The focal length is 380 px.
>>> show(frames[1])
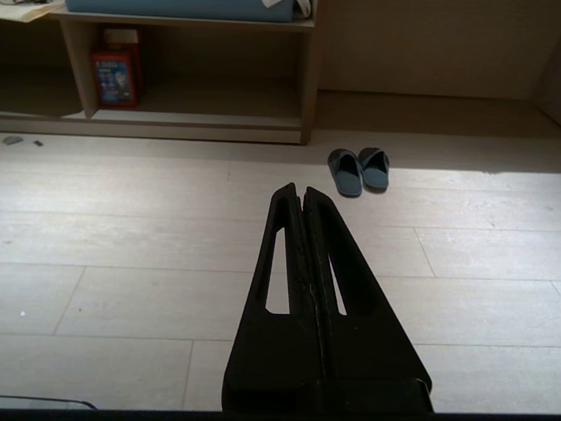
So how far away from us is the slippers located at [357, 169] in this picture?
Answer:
1.30 metres
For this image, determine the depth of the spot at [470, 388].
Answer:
0.76 metres
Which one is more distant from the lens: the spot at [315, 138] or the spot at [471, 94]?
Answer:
the spot at [471, 94]
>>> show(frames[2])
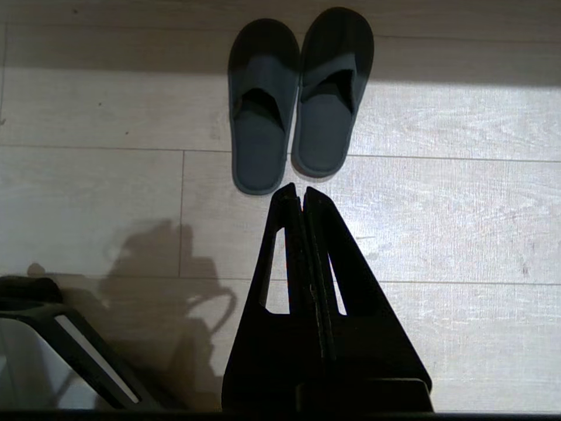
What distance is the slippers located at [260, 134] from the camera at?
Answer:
0.57 metres
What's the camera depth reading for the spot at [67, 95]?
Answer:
0.58 metres
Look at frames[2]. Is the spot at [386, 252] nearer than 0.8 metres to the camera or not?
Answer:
yes
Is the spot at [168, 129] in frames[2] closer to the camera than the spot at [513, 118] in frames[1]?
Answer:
yes
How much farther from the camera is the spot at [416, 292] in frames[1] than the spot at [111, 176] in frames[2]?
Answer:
0.37 metres
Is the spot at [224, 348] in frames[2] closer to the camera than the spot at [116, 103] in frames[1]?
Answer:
yes
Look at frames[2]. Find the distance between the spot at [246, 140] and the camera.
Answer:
0.57 metres
